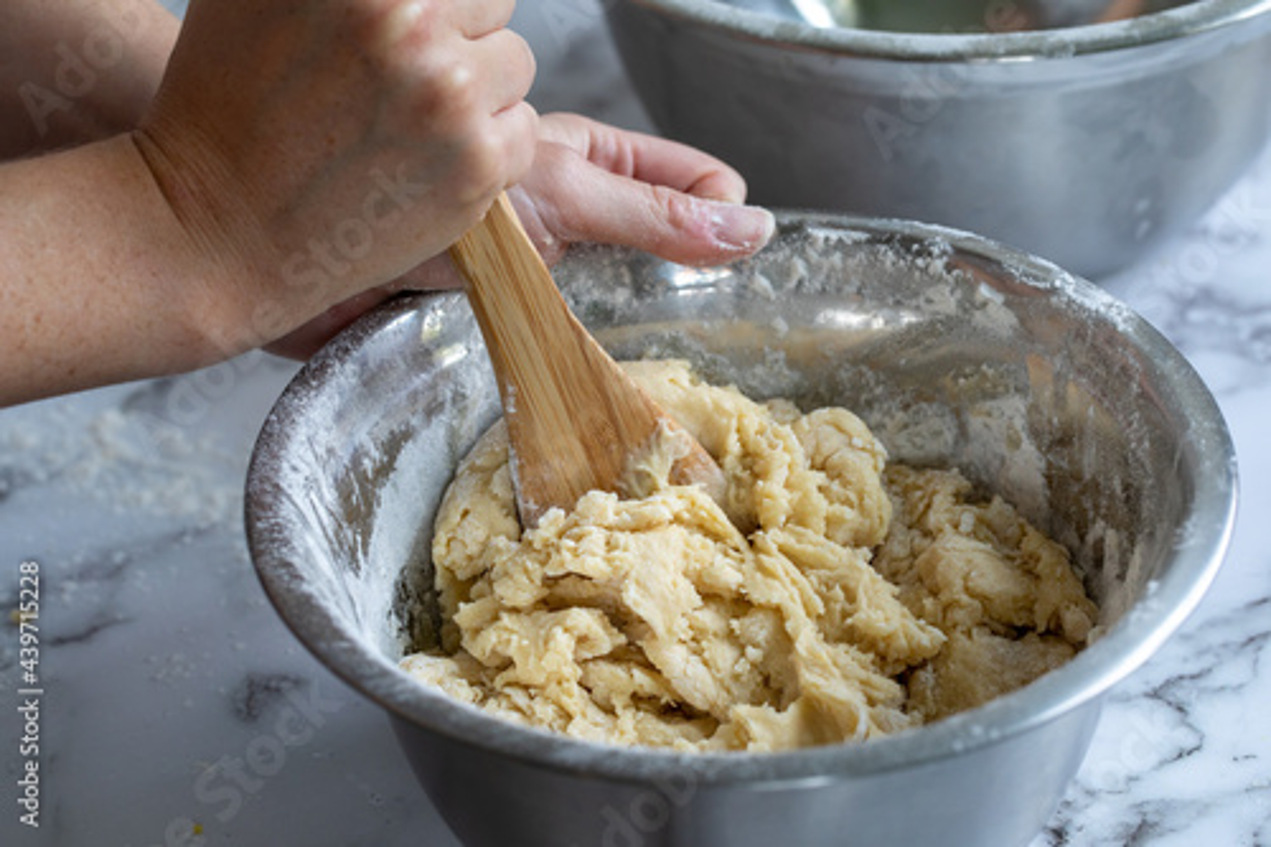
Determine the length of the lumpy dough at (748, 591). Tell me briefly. Looks like 19.1 cm.
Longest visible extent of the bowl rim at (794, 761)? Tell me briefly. Around 24.1 cm, longest side.
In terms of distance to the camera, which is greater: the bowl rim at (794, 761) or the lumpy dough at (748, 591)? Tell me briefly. The lumpy dough.
